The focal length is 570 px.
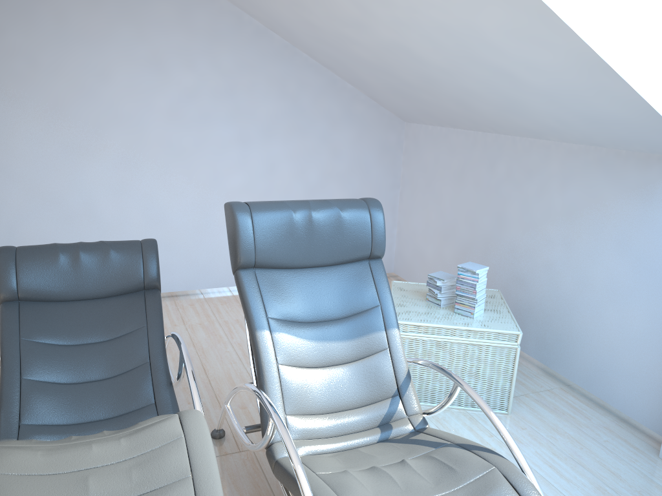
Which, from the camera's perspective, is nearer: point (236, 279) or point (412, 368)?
point (236, 279)

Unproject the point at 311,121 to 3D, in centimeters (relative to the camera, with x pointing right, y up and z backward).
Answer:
(-16, 110, -495)

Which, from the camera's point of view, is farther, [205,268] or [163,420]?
[205,268]

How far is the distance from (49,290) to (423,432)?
1840 millimetres

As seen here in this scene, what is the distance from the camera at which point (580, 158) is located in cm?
346

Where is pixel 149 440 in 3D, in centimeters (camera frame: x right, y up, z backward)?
(-55, -58, -173)

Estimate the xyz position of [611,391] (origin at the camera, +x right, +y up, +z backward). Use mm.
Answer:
(1639, -838, -3354)

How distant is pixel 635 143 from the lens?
3.00m

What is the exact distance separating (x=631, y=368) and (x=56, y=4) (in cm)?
439

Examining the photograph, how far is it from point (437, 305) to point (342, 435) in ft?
4.46

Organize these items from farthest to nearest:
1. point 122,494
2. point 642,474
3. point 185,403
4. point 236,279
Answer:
1. point 185,403
2. point 642,474
3. point 236,279
4. point 122,494

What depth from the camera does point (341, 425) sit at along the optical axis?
2358 mm

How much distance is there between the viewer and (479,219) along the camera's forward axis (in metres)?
4.39

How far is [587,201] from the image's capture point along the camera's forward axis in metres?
3.43

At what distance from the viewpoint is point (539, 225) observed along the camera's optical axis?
12.5 ft

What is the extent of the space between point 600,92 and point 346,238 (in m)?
1.35

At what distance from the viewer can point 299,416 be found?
2.31 metres

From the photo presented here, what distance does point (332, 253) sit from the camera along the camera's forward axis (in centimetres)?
263

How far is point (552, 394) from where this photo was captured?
11.6 feet

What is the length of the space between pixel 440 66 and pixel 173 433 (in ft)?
8.51

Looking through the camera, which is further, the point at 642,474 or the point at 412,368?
the point at 412,368

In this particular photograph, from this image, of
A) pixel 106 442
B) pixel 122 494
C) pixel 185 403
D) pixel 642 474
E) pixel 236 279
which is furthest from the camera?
pixel 185 403

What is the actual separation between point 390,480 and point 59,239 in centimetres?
350
